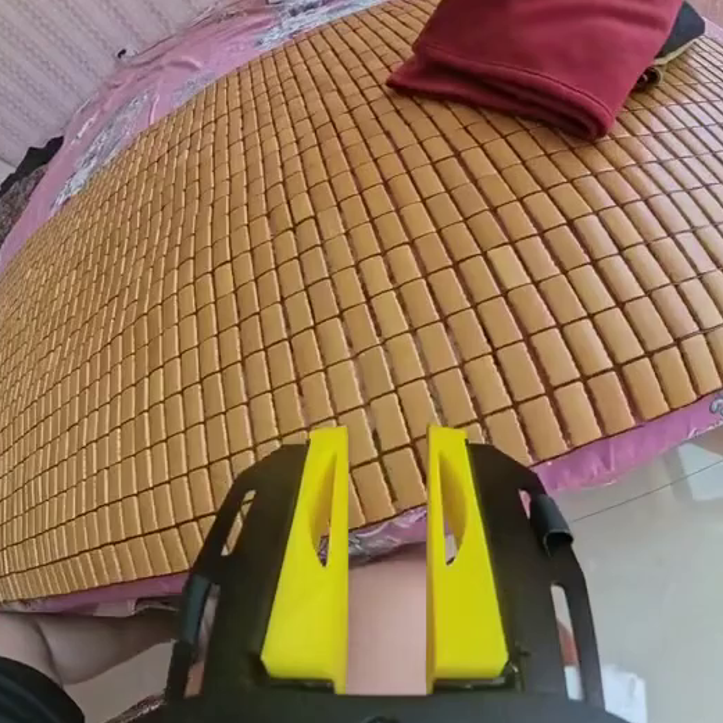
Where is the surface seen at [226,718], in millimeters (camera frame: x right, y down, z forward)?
(-21, 49, 38)

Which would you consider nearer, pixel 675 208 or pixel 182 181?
pixel 675 208

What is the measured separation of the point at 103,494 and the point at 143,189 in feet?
1.423

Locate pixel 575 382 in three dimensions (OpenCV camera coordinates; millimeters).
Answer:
(124, 9, 204)

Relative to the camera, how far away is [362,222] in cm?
30.6

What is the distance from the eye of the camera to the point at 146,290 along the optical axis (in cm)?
38.8

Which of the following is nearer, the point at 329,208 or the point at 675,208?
the point at 675,208

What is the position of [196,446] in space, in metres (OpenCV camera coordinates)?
(-0.130, 0.062, 0.284)

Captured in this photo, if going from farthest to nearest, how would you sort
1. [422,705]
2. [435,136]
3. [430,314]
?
[435,136], [430,314], [422,705]

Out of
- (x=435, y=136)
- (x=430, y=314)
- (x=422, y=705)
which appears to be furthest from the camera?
(x=435, y=136)

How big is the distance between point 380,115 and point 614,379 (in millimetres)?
332

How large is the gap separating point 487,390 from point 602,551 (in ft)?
1.693

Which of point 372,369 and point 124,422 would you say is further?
point 124,422

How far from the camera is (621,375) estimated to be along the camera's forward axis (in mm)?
194

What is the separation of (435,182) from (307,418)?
0.687 feet

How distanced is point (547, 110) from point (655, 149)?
0.096m

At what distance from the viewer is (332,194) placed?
332mm

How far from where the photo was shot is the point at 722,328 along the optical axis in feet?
0.579

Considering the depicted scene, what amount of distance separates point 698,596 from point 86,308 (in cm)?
103.7

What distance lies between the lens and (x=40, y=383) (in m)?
0.430

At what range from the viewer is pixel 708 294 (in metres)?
0.187

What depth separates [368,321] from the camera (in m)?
0.269

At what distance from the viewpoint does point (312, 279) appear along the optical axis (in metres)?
0.301
